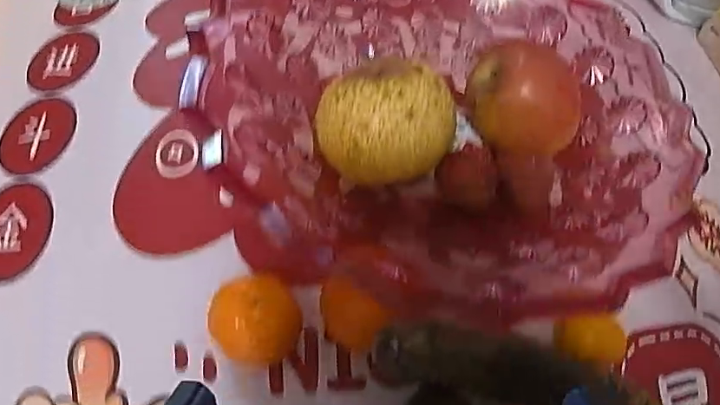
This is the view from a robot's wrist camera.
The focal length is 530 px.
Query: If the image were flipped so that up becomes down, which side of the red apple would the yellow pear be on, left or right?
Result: left
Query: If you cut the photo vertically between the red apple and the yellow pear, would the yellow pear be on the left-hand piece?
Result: yes
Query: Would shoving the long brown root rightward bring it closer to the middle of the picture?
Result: no
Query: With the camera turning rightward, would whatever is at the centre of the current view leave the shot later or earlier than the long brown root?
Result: earlier
